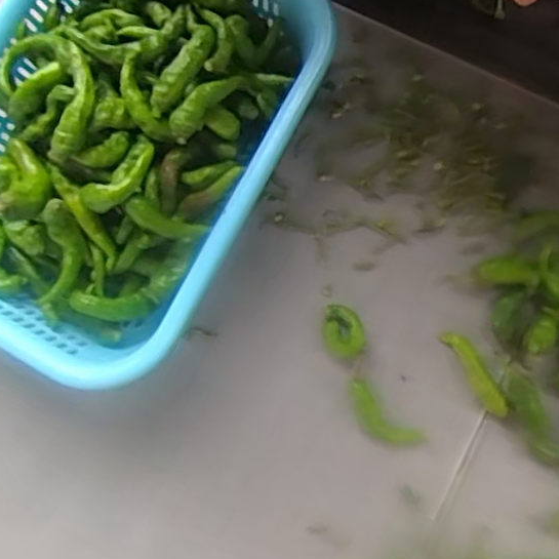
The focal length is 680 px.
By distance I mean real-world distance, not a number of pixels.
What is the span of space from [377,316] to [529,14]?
33.0cm

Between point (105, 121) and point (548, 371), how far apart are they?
0.38 meters

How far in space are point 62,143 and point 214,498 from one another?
292 millimetres

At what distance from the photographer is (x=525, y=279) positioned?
538 mm

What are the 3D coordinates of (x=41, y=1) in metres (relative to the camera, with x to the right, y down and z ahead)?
(-0.193, -0.226, 0.524)

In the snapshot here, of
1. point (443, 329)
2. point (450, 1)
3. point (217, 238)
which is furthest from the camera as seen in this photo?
point (450, 1)

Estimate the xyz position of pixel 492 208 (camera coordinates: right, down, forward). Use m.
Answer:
(0.175, -0.061, 0.558)

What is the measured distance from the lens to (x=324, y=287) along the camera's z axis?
569 millimetres

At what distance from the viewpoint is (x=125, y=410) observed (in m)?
0.56

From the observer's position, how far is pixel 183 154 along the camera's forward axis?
0.50m

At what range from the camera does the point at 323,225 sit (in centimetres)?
57.4

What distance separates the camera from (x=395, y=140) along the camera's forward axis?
0.57m

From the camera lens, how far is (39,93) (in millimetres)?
505

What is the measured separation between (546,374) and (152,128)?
341mm

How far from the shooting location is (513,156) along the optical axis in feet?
1.85

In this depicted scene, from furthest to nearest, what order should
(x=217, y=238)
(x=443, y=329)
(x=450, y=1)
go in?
(x=450, y=1)
(x=443, y=329)
(x=217, y=238)

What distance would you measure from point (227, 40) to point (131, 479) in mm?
345

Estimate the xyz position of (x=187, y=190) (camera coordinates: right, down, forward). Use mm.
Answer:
(-69, -69, 505)

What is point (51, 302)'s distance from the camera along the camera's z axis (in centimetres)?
51.3

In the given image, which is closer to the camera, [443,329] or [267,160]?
[267,160]

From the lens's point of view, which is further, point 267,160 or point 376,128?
point 376,128

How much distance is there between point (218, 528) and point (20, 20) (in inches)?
16.72

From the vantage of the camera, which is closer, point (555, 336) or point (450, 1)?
point (555, 336)
